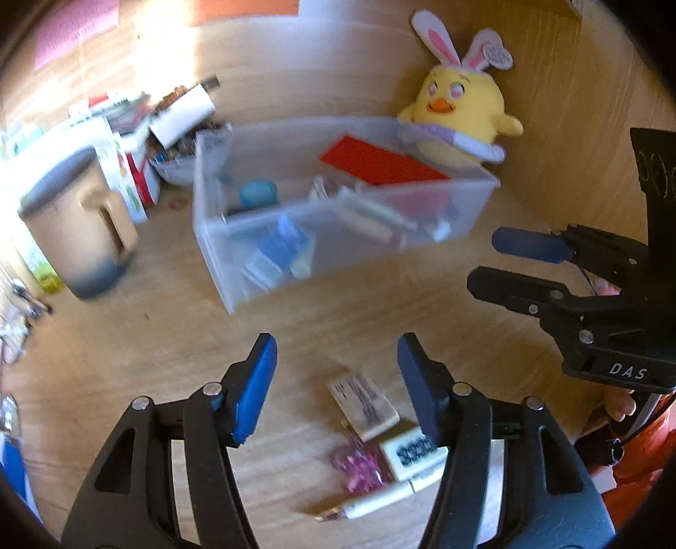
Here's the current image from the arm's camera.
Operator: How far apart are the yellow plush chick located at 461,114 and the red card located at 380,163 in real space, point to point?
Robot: 178 mm
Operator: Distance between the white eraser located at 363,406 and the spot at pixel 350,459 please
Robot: 33 mm
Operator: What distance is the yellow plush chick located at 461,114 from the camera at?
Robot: 279 mm
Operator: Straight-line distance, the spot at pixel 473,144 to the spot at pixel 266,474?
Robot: 394 mm
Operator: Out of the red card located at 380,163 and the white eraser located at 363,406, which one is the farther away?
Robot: the red card
